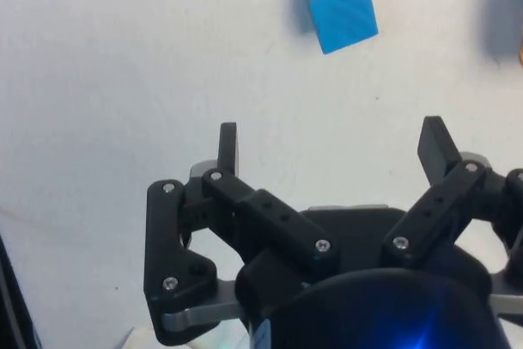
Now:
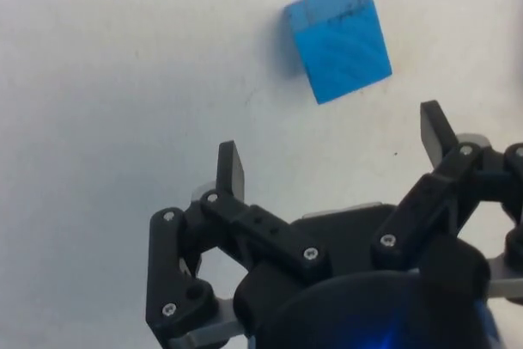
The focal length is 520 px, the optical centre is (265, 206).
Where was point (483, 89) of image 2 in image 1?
[445, 48]
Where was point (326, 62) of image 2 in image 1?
[331, 21]
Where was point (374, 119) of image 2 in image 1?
[362, 68]
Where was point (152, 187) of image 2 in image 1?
[187, 117]
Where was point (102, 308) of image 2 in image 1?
[138, 217]
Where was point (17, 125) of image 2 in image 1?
[88, 62]
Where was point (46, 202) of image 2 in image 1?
[103, 126]
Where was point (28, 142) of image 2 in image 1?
[95, 75]
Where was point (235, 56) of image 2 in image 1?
[260, 14]
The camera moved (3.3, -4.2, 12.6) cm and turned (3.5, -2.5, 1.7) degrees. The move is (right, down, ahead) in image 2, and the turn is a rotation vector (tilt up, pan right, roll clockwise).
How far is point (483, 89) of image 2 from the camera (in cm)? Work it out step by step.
Same point in image 1: (445, 48)
Lens distortion: small
Without the rotation = (445, 48) rotated by (-3.5, 2.5, -1.7) degrees = (463, 74)
Disparity in x = 463 - 483 = -20 px
Pixels from centre = 463 - 265 = 198 px
Depth = (focal length · move right - pixels from centre · move ahead) / disparity = (520 · 3.3 - 198 · 12.6) / (-20) = (1716 - 2494.8) / (-20) = -778.8 / (-20) = 38.9 cm
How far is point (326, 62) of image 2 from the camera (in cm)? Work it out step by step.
Same point in image 1: (331, 21)
Lens distortion: small
Without the rotation = (331, 21) rotated by (-3.5, 2.5, -1.7) degrees = (348, 53)
Disparity in x = 348 - 326 = 22 px
Pixels from centre = 348 - 265 = 83 px
Depth = (focal length · move right - pixels from centre · move ahead) / disparity = (520 · 3.3 - 83 · 12.6) / 22 = (1716 - 1045.8) / 22 = 670.2 / 22 = 30.5 cm
